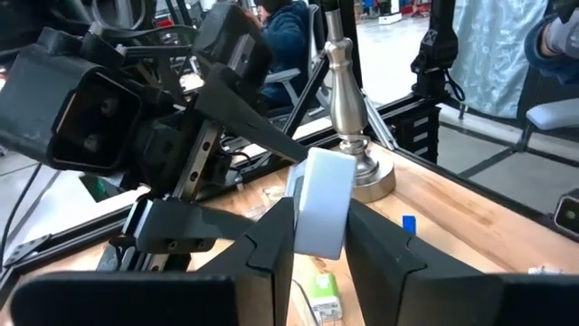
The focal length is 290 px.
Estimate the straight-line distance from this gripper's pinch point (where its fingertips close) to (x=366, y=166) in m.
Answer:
0.419

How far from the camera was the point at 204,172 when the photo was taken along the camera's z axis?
7.35 inches

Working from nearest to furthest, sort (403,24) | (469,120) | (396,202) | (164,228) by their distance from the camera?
(164,228)
(396,202)
(469,120)
(403,24)

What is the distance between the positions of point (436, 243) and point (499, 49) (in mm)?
2325

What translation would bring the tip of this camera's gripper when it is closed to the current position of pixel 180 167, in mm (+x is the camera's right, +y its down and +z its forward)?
(-77, -17, 66)

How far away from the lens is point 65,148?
0.134 m

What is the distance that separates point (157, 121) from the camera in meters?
0.170

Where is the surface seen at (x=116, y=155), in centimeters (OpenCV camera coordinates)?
(-9.7, -0.6, 16.1)

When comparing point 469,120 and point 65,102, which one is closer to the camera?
point 65,102

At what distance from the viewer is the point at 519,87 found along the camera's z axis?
78.94 inches

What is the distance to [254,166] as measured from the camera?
65.5cm

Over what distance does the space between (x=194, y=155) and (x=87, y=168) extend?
5.4 cm

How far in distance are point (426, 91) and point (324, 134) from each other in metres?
0.297

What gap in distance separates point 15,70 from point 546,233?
1.723ft

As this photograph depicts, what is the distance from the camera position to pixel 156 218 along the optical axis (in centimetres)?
15.9

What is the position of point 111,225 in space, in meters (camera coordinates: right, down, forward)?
(-0.369, 0.123, 0.596)

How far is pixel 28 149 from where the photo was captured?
12.9cm

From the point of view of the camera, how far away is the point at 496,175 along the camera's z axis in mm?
1844

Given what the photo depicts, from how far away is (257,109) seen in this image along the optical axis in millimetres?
210

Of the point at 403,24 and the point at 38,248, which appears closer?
the point at 38,248

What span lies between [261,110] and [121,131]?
92 mm

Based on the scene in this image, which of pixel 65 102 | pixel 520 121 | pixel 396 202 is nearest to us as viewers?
pixel 65 102

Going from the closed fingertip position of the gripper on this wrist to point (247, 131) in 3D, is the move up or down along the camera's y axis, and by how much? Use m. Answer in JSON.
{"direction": "up", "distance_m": 0.038}

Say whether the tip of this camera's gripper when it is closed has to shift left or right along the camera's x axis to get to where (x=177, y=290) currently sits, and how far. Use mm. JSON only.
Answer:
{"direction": "left", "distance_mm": 23}

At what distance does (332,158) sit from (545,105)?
2.780 feet

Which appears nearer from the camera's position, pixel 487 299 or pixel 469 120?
pixel 487 299

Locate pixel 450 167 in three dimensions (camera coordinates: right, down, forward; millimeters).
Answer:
(1100, 19, 2019)
